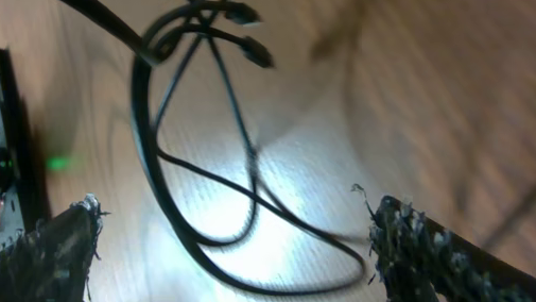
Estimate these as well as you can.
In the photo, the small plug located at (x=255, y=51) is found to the right of the gripper.
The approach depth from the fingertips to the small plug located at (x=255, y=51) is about 21.4 cm.
